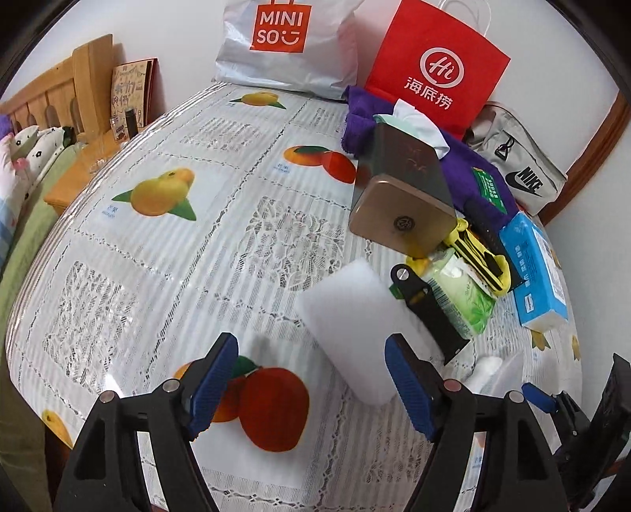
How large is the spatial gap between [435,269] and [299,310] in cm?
11.6

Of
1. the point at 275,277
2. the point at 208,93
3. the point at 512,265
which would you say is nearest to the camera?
the point at 275,277

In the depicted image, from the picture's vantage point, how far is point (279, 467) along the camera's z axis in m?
0.108

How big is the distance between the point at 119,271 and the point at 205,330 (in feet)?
0.268

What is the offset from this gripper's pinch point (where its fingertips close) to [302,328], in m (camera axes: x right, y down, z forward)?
(-0.006, 0.000, 0.023)

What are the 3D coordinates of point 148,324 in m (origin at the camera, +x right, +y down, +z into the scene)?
(-0.104, 0.033, 0.127)

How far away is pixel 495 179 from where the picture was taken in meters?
0.364

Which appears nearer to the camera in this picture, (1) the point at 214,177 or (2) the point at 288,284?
(2) the point at 288,284

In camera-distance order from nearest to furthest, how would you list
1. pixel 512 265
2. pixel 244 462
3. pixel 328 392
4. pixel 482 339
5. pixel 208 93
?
pixel 244 462
pixel 328 392
pixel 482 339
pixel 512 265
pixel 208 93

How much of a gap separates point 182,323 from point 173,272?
3.8 centimetres

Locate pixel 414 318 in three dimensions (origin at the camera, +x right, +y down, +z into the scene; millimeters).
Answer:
(82, 36, 179)

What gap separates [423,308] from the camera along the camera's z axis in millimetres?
182

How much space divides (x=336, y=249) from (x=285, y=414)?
127 mm

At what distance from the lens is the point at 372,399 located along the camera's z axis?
0.449ft

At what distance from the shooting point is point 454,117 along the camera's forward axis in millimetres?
338

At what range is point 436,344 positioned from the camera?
17.4 cm

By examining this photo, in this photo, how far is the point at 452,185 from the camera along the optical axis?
0.254 metres

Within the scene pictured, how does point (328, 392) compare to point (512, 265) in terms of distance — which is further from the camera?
point (512, 265)

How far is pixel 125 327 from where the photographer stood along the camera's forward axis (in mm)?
120

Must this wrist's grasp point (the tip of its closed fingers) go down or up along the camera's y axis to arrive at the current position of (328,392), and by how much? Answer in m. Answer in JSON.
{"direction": "down", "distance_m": 0.039}

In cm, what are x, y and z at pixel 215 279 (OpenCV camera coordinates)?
(-6.5, 0.4, 15.4)

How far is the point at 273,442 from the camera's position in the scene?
11.5 cm

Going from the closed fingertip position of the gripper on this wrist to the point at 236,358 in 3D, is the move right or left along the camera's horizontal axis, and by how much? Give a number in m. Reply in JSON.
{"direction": "left", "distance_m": 0.036}

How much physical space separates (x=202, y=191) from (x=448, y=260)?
22.3 cm

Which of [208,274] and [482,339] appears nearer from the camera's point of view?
[208,274]

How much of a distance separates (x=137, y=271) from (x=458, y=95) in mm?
541

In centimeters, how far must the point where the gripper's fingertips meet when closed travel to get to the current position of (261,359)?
3.6
